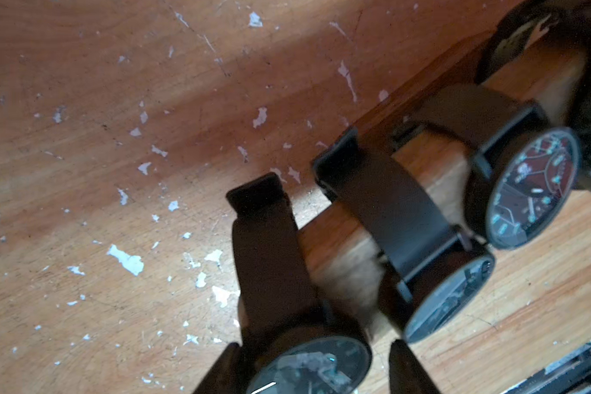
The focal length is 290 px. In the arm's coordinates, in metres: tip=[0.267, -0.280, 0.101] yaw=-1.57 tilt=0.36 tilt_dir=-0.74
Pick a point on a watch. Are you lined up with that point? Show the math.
Watch: at (308, 382)
Where the gripper would land: (314, 354)
Error right in the image ≈ -0.006 m
Error up in the image ≈ 0.004 m
Image right, in the arm's axes = (cos(yaw), sin(yaw)) = (cos(-1.57), sin(-1.57)) = (0.001, -1.000)
Image up, in the arm's axes = (-sin(yaw), cos(yaw)) = (1.000, 0.001)
Move = error right × image right + error up × image up = -0.006 × (0.001, -1.000) + 0.004 × (1.000, 0.001) = (0.004, 0.006) m
Goal = tip + move = (0.267, -0.280) + (0.004, 0.006) = (0.271, -0.274) m
Length of the move = √(0.004² + 0.006²) = 0.007 m
Lined up (within 0.02 m)? 0.007 < 0.02, so yes
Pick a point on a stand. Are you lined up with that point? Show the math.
Stand: at (339, 249)
Where the gripper would land: (314, 354)
Error right in the image ≈ 0.005 m
Error up in the image ≈ 0.037 m
Image right, in the arm's axes = (cos(yaw), sin(yaw)) = (cos(-1.57), sin(-1.57)) = (0.001, -1.000)
Image up, in the arm's axes = (-sin(yaw), cos(yaw)) = (1.000, 0.001)
Move = error right × image right + error up × image up = 0.005 × (0.001, -1.000) + 0.037 × (1.000, 0.001) = (0.037, -0.005) m
Goal = tip + move = (0.267, -0.280) + (0.037, -0.005) = (0.304, -0.285) m
Length of the move = √(0.037² + (-0.005)²) = 0.037 m
Lined up (within 0.02 m)? 0.037 ≥ 0.02, so no
